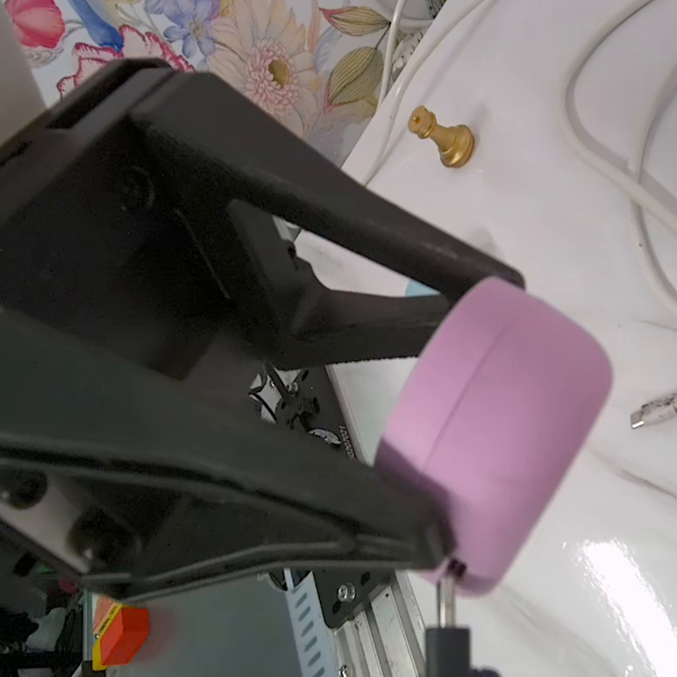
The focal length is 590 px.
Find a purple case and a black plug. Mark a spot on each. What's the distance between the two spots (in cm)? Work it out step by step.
Purple case: at (497, 421), depth ≈ 8.5 cm
Black plug: at (449, 653), depth ≈ 8.4 cm
Gap across the image ≈ 3.2 cm
Depth gap = 8.5 - 8.4 = 0.1 cm
Straight-line distance = sqrt(gap across the image^2 + depth gap^2) = sqrt(3.2^2 + 0.1^2) = 3.2 cm
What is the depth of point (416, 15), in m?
0.561
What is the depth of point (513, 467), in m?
0.086
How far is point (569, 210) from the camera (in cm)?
34.7
